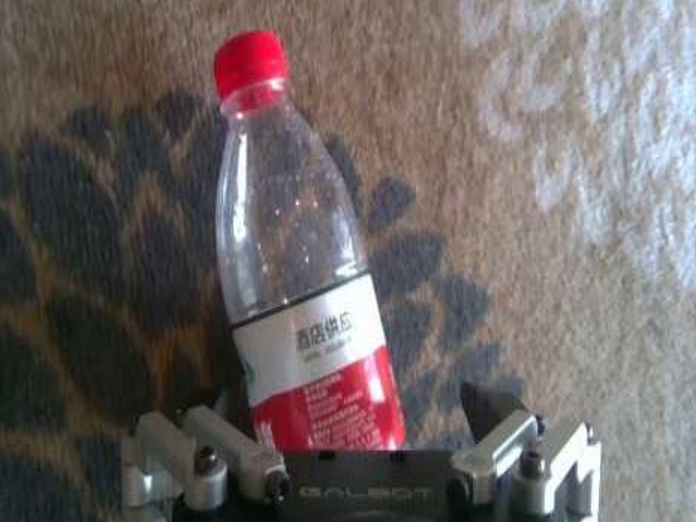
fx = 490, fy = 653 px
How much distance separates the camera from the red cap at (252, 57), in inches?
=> approximately 8.0 inches
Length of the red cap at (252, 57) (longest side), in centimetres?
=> approximately 3.0 centimetres
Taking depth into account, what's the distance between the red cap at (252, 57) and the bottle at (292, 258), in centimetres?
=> approximately 6.6 centimetres
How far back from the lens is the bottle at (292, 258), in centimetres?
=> approximately 18.8 centimetres
